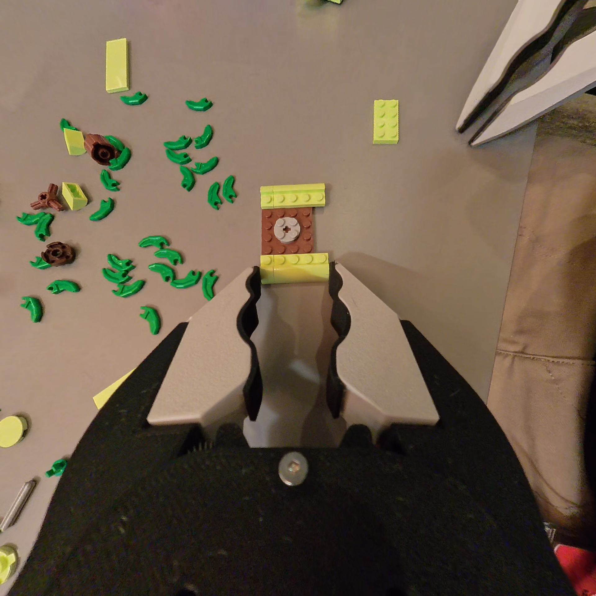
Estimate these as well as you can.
**From the camera's point of view, how much farther is the spot at pixel (219,120) than the spot at pixel (42,453)? Answer in cm. Format: JSON**
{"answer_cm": 4.0}

**From the camera's point of view, how much farther is the spot at pixel (422,208) than the spot at pixel (387,440)? Answer in cm. Format: JSON**
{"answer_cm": 9.3}

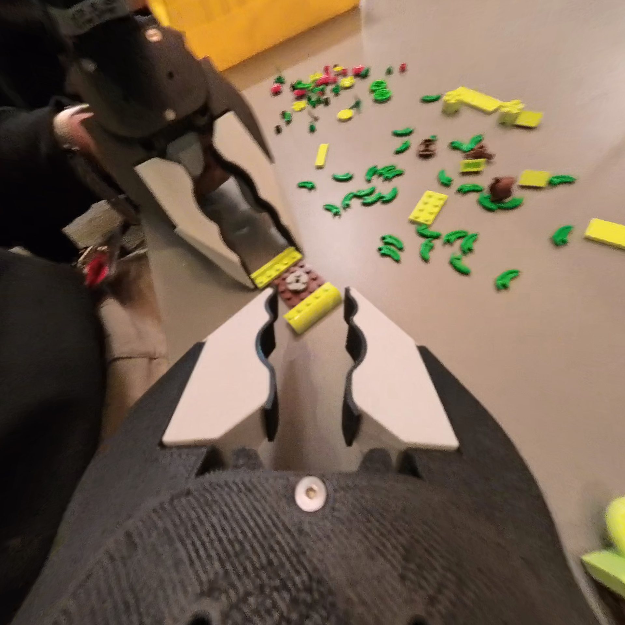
**From the camera's point of view, how much farther is the spot at pixel (427,8) than the spot at pixel (74,362)? Answer in cm. Format: JSON**
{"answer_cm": 20.1}

**From the camera's point of view, how much farther is the spot at pixel (131,267) than the spot at pixel (493,410)? Answer in cm. Format: JSON**
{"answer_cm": 13.1}

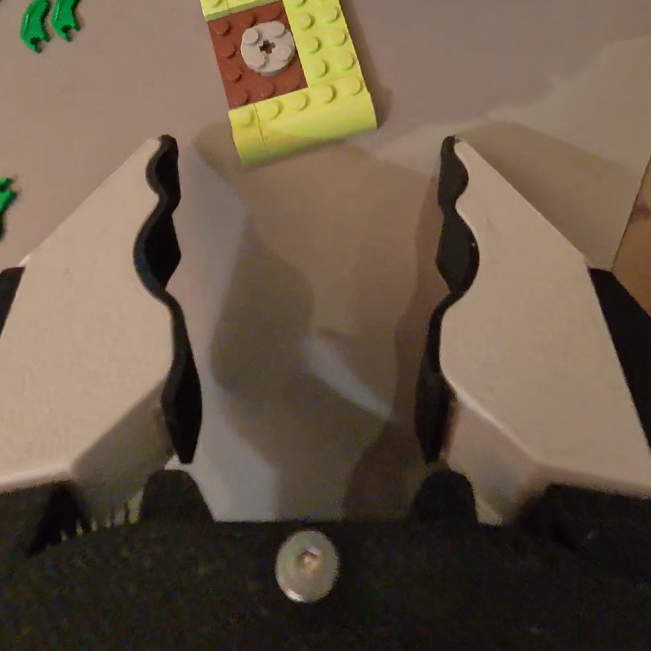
**From the camera's point of view, how much farther is the spot at pixel (265,346) than the spot at pixel (4,377)? Answer in cm. Format: JSON**
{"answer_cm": 7.5}

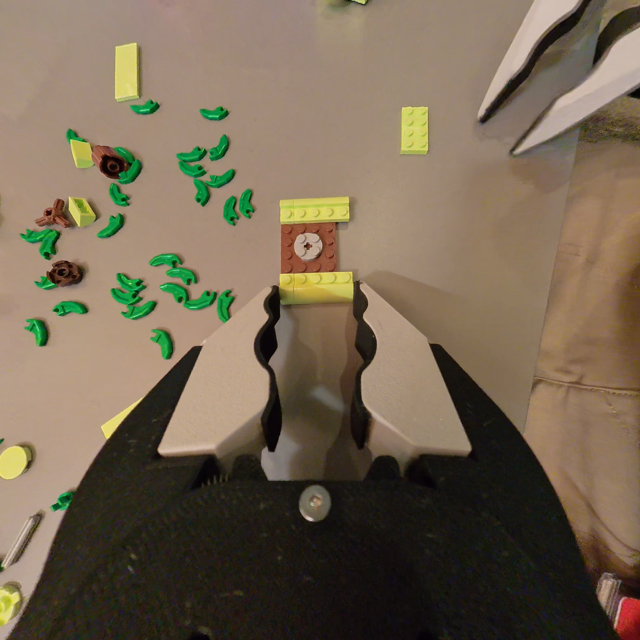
**From the camera's point of view, how much farther is the spot at pixel (265,31) than the spot at pixel (411,183)? Answer in cm. Format: JSON**
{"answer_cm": 3.2}

